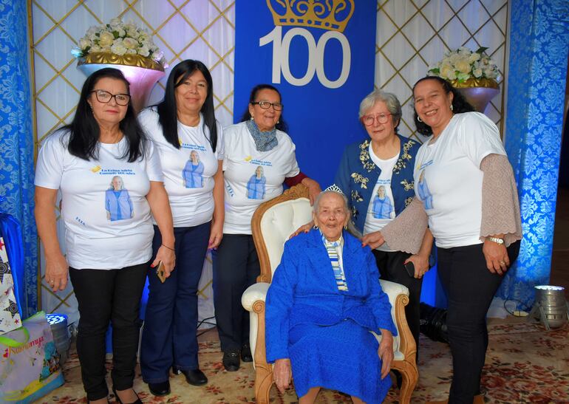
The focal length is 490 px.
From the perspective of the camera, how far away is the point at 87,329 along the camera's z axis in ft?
5.97

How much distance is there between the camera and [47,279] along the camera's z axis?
177cm

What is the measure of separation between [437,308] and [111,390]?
1.81 meters

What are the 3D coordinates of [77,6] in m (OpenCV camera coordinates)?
(-1.17, -1.11, 2.80)

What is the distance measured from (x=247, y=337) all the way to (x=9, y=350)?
1104 millimetres

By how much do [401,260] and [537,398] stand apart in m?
0.87

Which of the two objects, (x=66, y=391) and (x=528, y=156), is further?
(x=528, y=156)

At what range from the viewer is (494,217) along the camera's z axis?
163cm

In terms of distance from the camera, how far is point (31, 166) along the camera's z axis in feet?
8.43

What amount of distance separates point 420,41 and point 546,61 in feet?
2.73

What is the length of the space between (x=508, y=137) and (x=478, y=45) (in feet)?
2.34

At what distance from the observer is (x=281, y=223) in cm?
235

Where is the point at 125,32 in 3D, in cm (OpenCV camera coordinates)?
(-81, -86, 250)

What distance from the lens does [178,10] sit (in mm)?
2990

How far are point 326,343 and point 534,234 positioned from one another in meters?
2.23

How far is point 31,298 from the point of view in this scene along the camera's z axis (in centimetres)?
262

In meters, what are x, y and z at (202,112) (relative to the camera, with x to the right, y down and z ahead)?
(-0.36, -0.39, 2.17)

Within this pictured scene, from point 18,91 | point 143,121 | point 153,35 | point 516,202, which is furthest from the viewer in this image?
point 153,35

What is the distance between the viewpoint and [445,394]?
2.22 meters

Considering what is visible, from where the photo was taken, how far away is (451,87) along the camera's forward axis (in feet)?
6.30

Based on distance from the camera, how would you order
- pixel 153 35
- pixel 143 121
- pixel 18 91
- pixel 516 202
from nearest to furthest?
1. pixel 516 202
2. pixel 143 121
3. pixel 18 91
4. pixel 153 35
